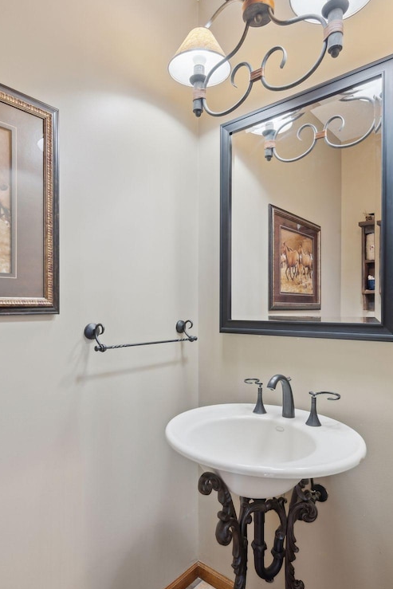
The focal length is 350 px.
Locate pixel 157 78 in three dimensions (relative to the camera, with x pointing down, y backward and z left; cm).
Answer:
(-90, -153, 16)

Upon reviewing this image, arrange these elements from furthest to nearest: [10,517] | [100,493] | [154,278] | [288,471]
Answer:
[154,278], [100,493], [10,517], [288,471]

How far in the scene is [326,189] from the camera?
1.30 m

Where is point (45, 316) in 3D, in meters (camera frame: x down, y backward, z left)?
(0.07, -1.12, 0.48)

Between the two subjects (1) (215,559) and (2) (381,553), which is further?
(1) (215,559)

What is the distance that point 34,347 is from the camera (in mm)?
1091

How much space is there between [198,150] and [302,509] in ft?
5.03

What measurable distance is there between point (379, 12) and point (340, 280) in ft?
2.83

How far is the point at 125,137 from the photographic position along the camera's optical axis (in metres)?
1.39

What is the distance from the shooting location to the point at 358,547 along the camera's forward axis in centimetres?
116

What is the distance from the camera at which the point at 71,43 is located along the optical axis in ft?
4.04

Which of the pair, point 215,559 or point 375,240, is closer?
point 375,240

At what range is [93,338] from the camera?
4.07 ft

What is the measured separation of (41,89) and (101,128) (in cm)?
23

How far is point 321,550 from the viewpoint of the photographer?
1244 millimetres

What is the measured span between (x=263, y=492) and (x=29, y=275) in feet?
3.06

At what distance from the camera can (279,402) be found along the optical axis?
55.1 inches

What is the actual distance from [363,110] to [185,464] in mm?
1564

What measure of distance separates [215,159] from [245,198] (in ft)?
0.88

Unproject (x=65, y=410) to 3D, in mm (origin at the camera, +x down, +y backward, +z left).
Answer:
(389, -1165, 435)

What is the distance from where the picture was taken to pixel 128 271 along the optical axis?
138 cm

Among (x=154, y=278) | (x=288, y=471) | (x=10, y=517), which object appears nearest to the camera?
(x=288, y=471)

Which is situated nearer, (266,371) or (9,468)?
(9,468)
